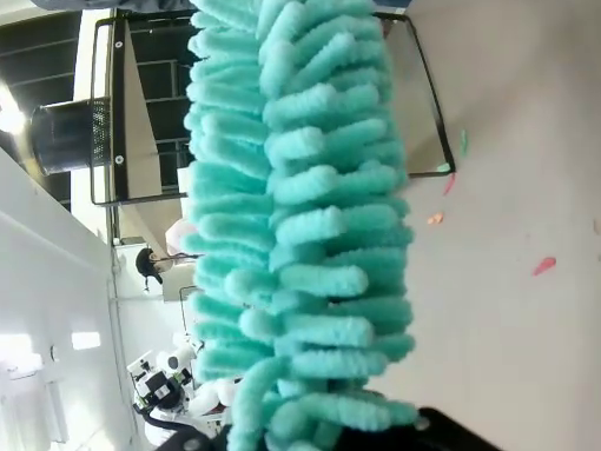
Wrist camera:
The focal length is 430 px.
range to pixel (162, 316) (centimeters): 578
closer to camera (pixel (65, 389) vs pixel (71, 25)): pixel (65, 389)
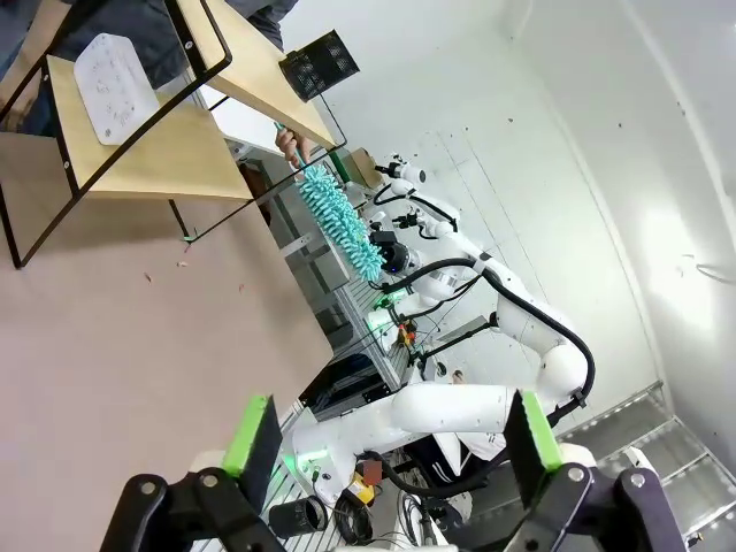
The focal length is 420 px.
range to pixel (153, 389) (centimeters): 52
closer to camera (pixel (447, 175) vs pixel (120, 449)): pixel (120, 449)
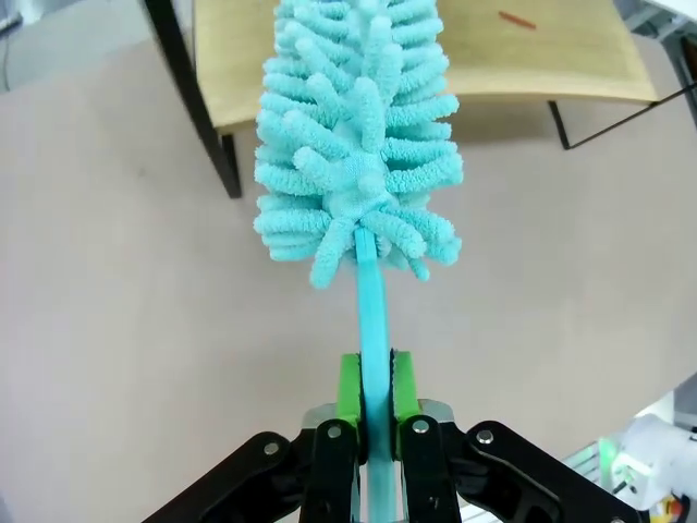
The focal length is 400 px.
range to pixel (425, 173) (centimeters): 14
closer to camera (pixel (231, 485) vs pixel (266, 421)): pixel (231, 485)
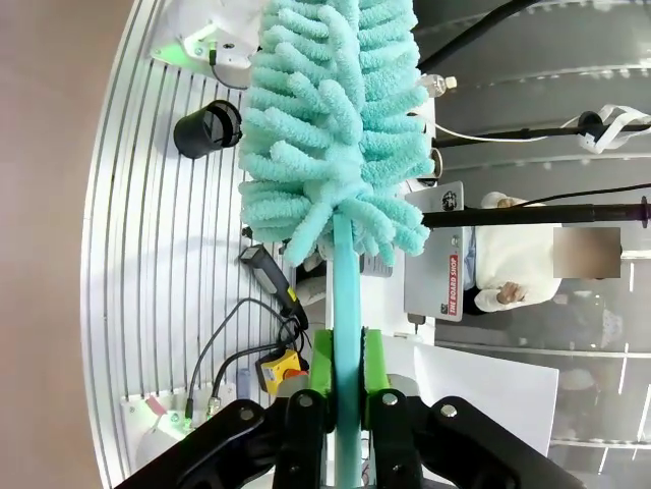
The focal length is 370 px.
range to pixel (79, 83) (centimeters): 34
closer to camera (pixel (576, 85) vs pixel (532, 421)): pixel (532, 421)
